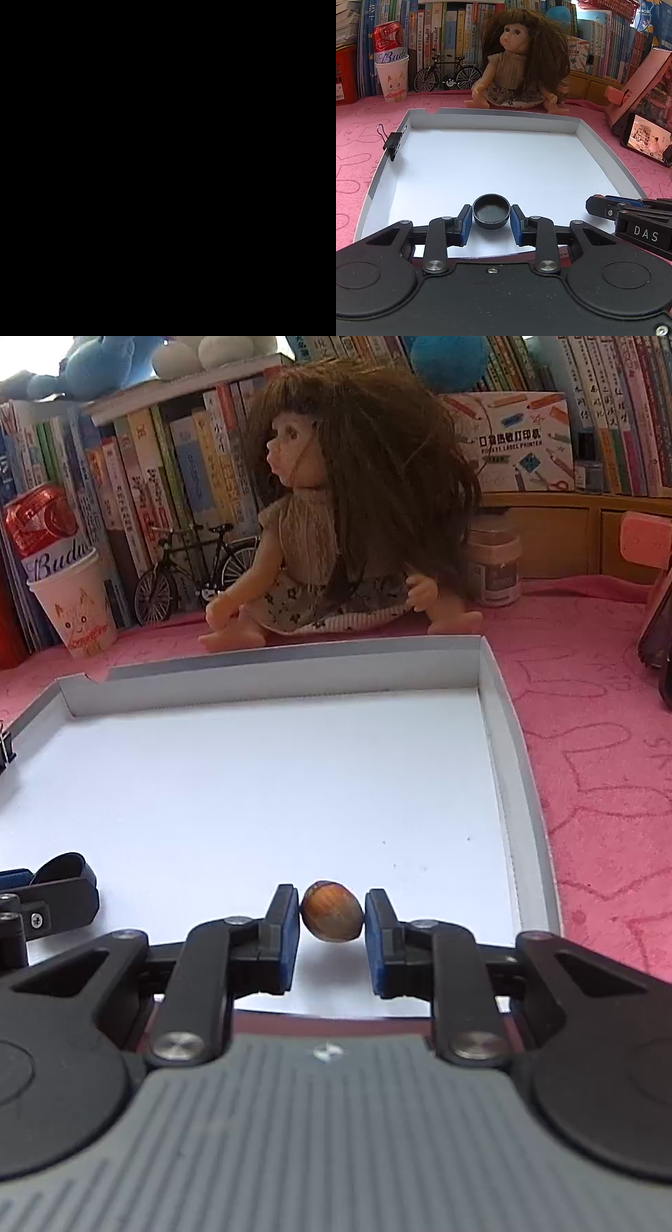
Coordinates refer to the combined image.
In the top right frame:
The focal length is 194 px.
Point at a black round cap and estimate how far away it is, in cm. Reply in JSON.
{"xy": [491, 214], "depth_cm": 16.9}
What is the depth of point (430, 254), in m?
0.066
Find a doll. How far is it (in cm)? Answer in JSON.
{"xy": [517, 64], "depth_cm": 36.2}
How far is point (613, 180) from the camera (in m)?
0.244
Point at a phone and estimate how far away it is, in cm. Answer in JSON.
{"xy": [648, 139], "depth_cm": 32.0}
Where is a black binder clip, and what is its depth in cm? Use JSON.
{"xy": [393, 144], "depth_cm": 19.8}
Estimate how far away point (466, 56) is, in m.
0.435
